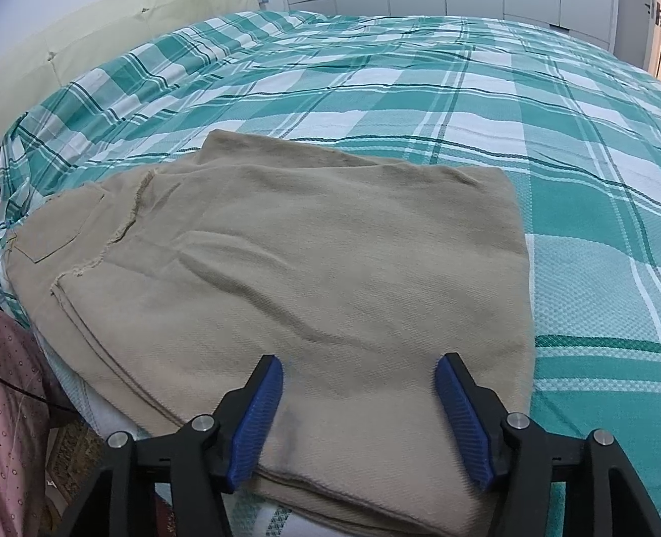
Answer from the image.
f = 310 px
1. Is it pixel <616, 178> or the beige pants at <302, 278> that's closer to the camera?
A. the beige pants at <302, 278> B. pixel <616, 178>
A.
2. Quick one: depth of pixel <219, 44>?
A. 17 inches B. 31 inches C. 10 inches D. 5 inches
B.
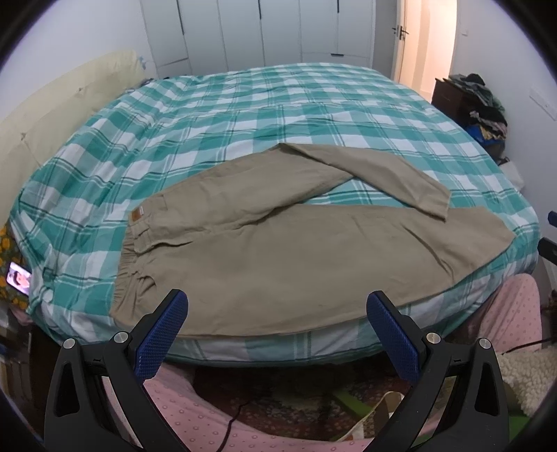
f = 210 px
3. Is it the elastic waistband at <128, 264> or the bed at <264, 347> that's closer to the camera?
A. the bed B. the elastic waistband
A.
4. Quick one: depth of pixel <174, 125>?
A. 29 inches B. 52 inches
A.
